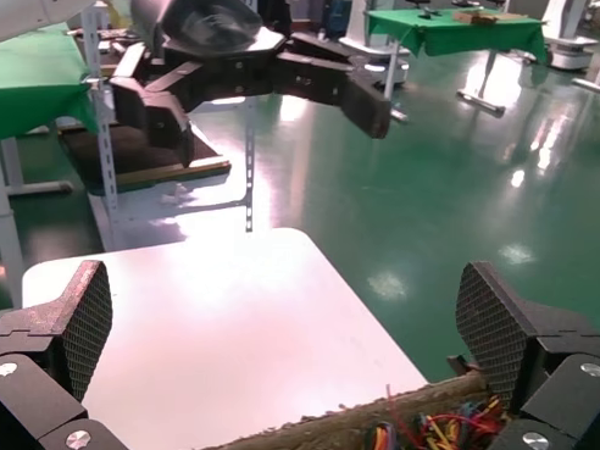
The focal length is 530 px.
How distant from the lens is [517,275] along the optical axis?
7.056 ft

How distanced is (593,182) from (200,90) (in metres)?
2.994

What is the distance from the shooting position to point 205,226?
1762mm

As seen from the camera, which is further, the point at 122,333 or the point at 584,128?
the point at 584,128

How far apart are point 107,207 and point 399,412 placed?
130.2 cm

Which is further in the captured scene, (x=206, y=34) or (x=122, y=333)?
(x=122, y=333)

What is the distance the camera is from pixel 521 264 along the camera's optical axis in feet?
7.244

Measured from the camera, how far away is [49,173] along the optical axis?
2.552 metres

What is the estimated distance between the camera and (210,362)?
0.804 metres

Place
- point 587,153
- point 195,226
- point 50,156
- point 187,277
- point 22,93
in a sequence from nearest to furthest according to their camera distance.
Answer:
point 187,277 → point 22,93 → point 195,226 → point 50,156 → point 587,153

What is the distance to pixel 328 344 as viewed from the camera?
0.863m

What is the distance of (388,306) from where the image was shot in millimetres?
1914

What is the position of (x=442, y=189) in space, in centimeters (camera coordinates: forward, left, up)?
(269.9, -68.9, 17.2)

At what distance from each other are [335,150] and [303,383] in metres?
2.334

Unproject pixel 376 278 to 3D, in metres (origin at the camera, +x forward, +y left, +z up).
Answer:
(2.050, -0.283, -0.205)

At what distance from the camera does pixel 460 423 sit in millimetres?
406

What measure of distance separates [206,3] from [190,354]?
1.932 feet

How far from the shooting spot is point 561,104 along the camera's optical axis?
3880 mm

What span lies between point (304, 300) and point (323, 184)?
1.756 metres

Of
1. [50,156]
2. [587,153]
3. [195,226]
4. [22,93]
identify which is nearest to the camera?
[22,93]

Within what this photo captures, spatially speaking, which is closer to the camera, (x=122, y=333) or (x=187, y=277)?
(x=122, y=333)

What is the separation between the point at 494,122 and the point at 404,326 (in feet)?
7.014

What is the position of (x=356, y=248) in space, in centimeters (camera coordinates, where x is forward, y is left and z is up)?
(221.3, -22.6, -9.6)
